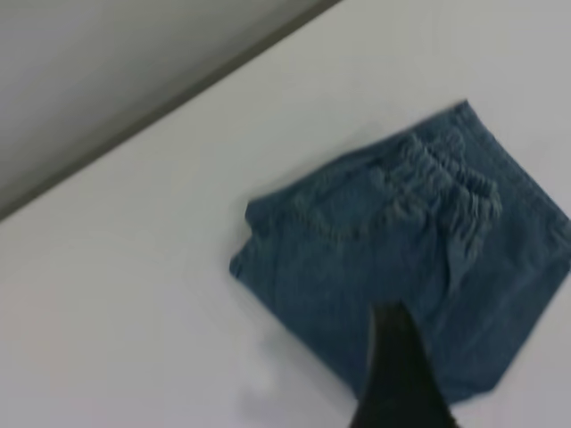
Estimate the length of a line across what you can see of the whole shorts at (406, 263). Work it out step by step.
Real size ≈ 29.0 cm
Opposite edges: (310, 348), (519, 166)
Size in pixels = √((519 − 310)² + (348 − 166)²) = 277 px
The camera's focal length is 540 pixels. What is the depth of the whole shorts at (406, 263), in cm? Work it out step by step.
Depth = focal length × real size / size in pixels = 540 × 29.0 / 277 = 56.5 cm
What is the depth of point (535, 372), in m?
0.53
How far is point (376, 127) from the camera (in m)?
0.60
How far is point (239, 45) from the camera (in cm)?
67.9
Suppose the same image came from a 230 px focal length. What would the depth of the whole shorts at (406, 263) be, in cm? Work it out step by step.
Depth = focal length × real size / size in pixels = 230 × 29.0 / 277 = 24.1 cm
